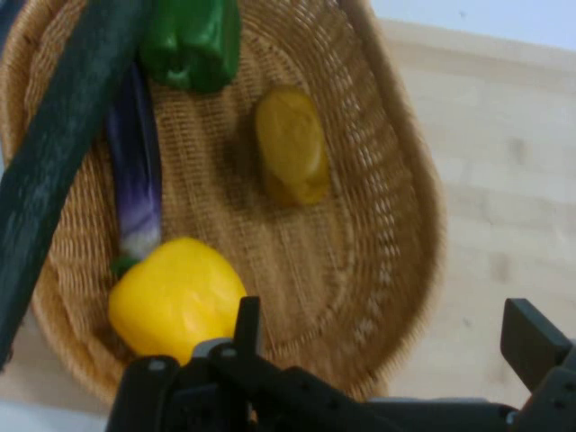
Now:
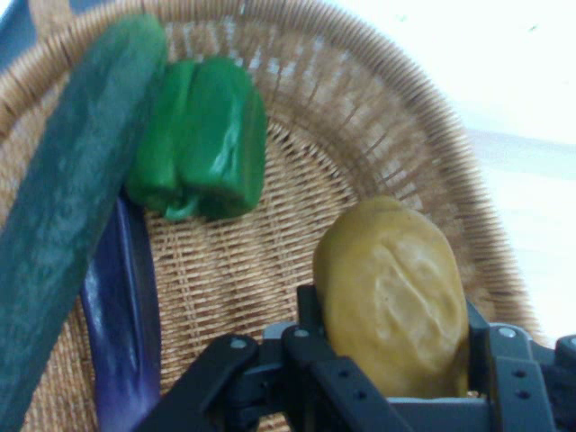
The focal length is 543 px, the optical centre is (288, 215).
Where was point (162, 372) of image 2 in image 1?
[162, 194]
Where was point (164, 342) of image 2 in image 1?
[164, 177]
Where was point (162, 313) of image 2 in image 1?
[162, 157]
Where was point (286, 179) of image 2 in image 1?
[255, 68]
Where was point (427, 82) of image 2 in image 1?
out of view
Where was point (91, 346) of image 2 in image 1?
[111, 168]
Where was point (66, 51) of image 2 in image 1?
out of view
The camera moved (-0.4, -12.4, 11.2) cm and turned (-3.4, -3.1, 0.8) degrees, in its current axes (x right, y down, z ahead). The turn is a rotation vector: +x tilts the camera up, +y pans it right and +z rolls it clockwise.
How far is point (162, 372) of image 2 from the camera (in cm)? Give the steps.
In image 1: (162, 194)
Lens distortion: small
Without the rotation = (162, 194) rotated by (3.4, 3.1, -0.8) degrees = (192, 164)
Shift in y = 164 - 372 = -208 px
Pixels from centre = 164 - 215 = -51 px
Depth = (focal length · move down - pixels from centre · move ahead) / shift = (543 · (-12.4) - (-51) · 11.2) / (-208) = (-6733.2 - (-571.2)) / (-208) = -6162 / (-208) = 29.6 cm
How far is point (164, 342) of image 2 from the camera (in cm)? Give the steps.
In image 1: (164, 177)
Lens distortion: small
Without the rotation = (164, 177) rotated by (3.4, 3.1, -0.8) degrees = (193, 147)
Shift in y = 147 - 342 = -195 px
Pixels from centre = 147 - 215 = -68 px
Depth = (focal length · move down - pixels from centre · move ahead) / shift = (543 · (-12.4) - (-68) · 11.2) / (-195) = (-6733.2 - (-761.6)) / (-195) = -5971.6 / (-195) = 30.6 cm
